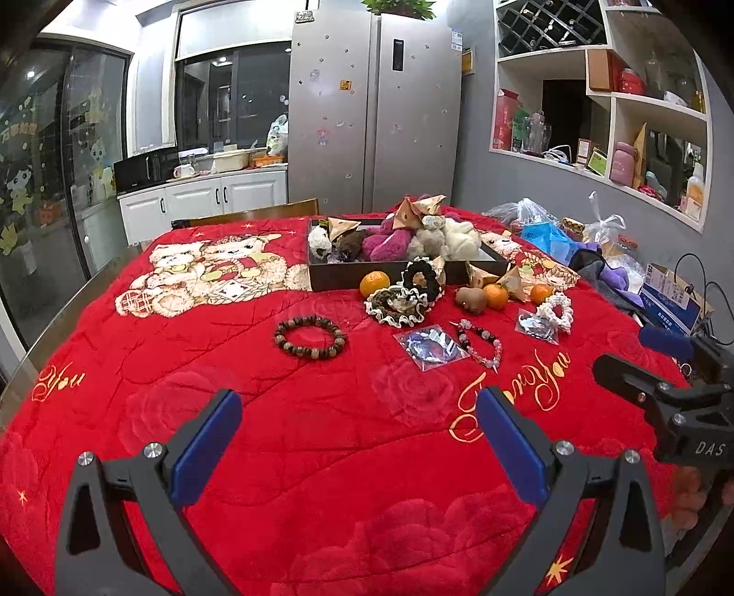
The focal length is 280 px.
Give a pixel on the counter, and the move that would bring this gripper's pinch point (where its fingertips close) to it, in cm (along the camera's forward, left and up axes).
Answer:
[321, 482], offset (3.6, 2.6, -8.6)

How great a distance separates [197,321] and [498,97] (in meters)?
1.47

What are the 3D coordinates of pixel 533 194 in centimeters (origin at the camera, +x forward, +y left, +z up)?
(90.9, -69.6, 45.1)

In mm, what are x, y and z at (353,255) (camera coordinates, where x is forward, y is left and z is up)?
(393, 9, 72)

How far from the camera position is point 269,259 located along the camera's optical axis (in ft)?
1.50

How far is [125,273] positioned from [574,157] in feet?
4.63

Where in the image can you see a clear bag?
(431, 345)

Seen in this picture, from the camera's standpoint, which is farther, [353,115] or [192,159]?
[192,159]

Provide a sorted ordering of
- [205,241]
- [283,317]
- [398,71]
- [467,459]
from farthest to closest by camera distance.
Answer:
1. [398,71]
2. [205,241]
3. [283,317]
4. [467,459]

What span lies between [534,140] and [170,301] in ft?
4.54

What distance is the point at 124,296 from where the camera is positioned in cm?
33.9

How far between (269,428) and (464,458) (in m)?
0.15

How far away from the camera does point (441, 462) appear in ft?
0.59

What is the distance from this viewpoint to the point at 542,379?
0.24 metres

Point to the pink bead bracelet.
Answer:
(480, 342)

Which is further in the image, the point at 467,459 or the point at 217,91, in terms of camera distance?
the point at 217,91

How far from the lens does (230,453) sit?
17.7cm

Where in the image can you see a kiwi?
(470, 300)

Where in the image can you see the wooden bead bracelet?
(310, 338)

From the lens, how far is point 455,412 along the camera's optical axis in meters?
0.22

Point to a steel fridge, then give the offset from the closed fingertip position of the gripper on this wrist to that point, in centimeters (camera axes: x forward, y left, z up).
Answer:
(374, 115), offset (103.4, -7.3, 98.3)

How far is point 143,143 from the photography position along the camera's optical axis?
1.48 m

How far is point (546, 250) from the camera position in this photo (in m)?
0.52
